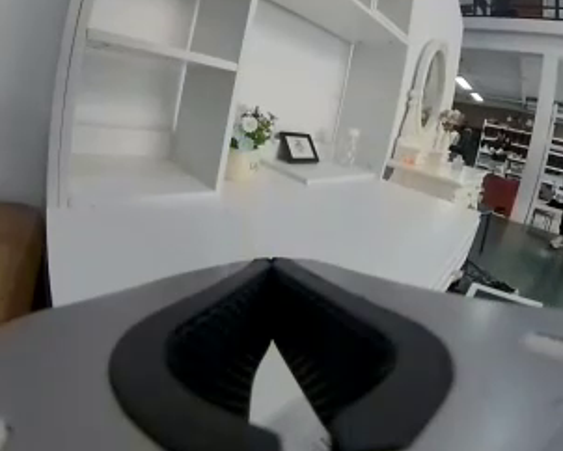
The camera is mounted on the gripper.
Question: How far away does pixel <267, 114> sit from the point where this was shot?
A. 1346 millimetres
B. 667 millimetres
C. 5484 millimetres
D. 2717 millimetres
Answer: B

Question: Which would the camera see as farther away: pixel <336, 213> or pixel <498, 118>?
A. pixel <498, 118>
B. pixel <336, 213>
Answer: A

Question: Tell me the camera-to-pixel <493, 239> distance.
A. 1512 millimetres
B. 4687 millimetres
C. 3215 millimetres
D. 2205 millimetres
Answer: C

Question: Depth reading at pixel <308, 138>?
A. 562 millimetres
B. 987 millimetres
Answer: B

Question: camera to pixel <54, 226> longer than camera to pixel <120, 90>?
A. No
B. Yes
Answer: A

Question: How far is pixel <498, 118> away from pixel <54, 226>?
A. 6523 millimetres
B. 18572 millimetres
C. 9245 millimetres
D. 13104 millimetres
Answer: A

